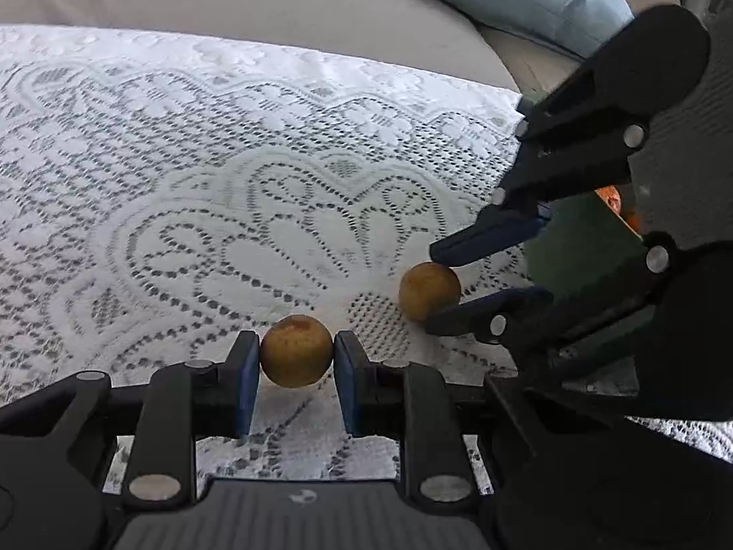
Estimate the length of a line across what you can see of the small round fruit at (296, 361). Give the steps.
Real span ≈ 2.3 cm
Edges: (296, 315), (296, 387)
Span in the image = 387 - 315 = 72 px
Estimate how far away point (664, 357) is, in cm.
9.6
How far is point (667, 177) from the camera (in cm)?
10.9
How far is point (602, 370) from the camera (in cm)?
11.3
